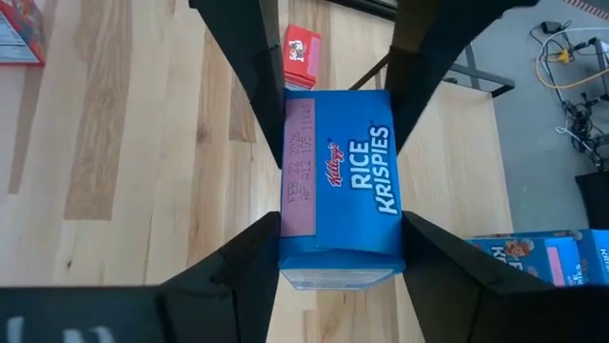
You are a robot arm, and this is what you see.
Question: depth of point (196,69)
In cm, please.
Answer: 44.0 cm

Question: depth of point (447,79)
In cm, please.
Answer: 46.4 cm

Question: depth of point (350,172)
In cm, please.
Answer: 10.7 cm

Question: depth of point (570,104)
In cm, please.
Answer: 239.5 cm

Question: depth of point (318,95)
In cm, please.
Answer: 12.2 cm

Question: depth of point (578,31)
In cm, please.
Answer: 270.0 cm

